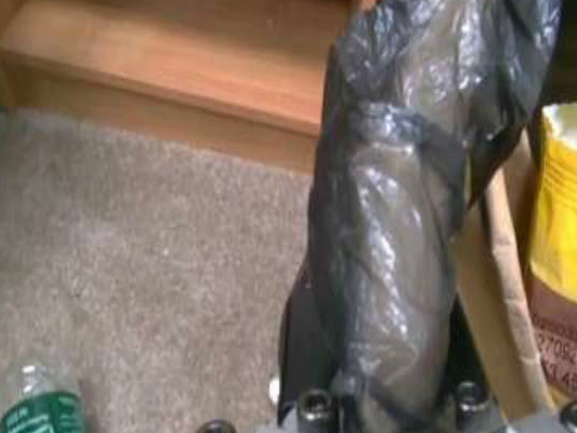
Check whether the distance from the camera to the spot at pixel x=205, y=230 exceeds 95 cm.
no
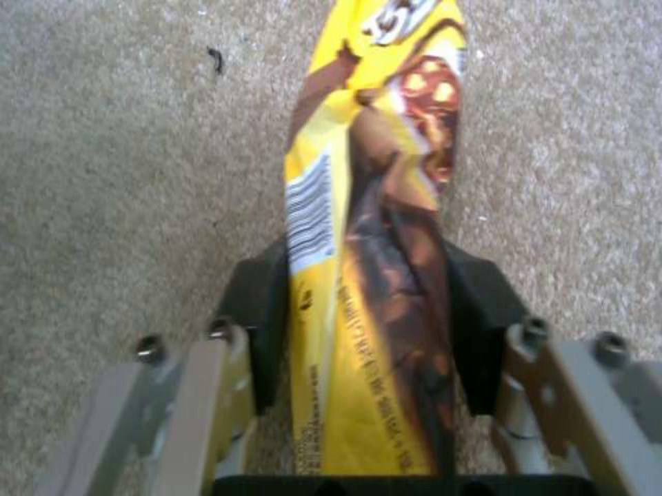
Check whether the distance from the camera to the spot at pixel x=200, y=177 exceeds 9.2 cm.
yes
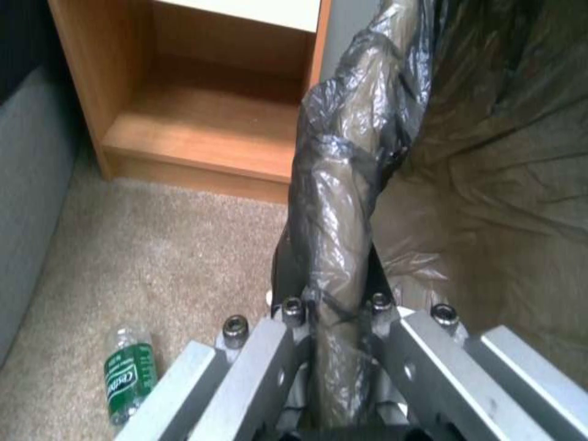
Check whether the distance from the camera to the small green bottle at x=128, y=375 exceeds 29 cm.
yes
